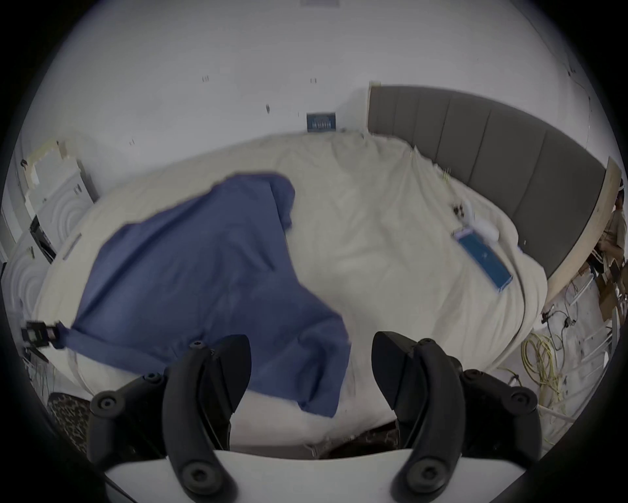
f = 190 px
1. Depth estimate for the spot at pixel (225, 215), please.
35.7 centimeters
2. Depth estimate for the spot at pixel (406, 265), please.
26.5 centimeters
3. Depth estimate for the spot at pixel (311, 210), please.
36.3 centimeters
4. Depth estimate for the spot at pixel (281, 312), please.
21.8 centimeters
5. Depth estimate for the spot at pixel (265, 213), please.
34.3 centimeters
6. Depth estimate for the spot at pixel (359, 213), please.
34.9 centimeters
